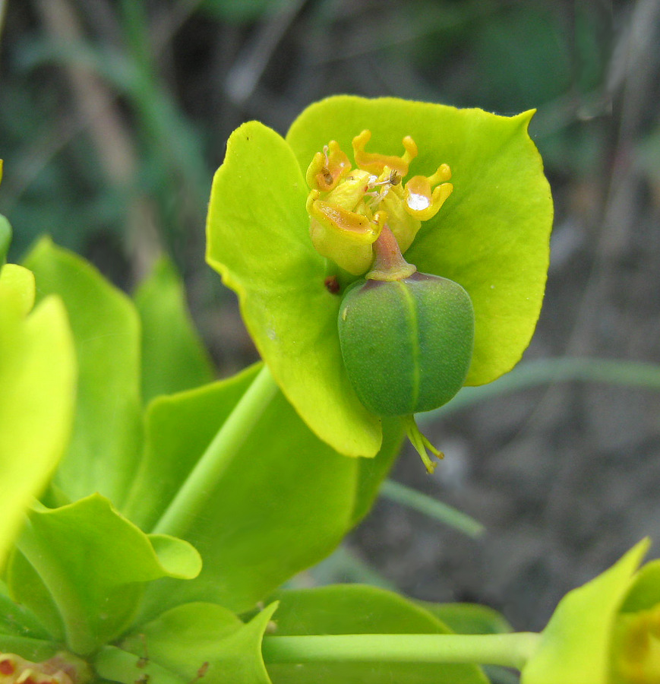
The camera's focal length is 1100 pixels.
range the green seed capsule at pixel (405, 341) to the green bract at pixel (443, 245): 8mm
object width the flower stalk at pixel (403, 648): 1mm
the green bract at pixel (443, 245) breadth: 14mm
